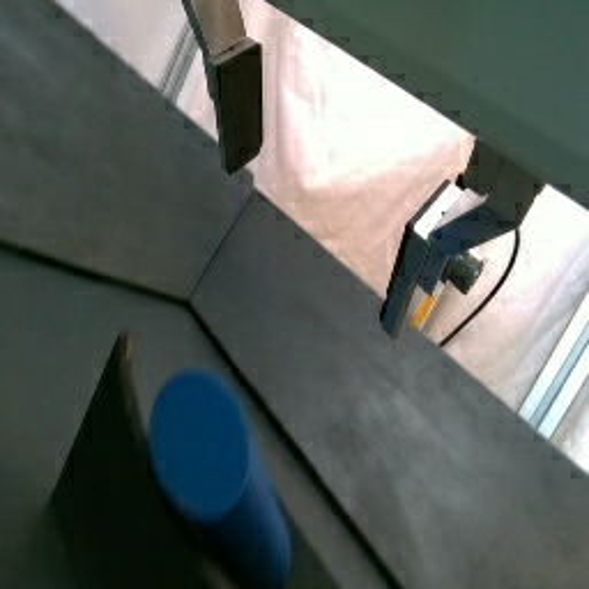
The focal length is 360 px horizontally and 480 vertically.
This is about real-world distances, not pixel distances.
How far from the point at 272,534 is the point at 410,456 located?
0.231m

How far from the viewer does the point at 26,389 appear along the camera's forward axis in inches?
8.50

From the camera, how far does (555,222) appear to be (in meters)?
0.475

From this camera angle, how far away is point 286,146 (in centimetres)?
72.6

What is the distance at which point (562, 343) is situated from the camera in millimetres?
432

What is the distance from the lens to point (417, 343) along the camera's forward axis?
436mm

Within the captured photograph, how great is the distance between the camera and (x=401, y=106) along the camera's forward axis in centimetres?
61.8

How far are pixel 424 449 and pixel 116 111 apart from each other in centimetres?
43.5

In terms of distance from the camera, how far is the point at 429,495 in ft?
1.094

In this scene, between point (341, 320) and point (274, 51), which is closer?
point (341, 320)

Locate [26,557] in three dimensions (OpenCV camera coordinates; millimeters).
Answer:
(-111, 84, 153)

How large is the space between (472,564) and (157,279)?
38.7 cm

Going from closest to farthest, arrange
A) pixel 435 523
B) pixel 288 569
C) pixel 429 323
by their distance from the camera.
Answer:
pixel 288 569, pixel 435 523, pixel 429 323

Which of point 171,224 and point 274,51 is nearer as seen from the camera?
point 171,224

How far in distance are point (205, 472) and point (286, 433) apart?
0.246 metres

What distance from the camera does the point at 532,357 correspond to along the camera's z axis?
18.25 inches

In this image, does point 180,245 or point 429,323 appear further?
point 429,323

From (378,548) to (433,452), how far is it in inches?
3.76

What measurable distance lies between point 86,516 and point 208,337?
11.50 inches

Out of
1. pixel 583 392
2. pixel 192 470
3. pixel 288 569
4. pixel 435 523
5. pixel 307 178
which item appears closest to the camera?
pixel 192 470

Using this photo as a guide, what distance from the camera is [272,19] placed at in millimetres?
807

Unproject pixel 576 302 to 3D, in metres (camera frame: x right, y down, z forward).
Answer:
(0.364, 0.005, 0.450)

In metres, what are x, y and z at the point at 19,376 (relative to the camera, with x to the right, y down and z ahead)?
(-0.165, 0.037, 0.220)
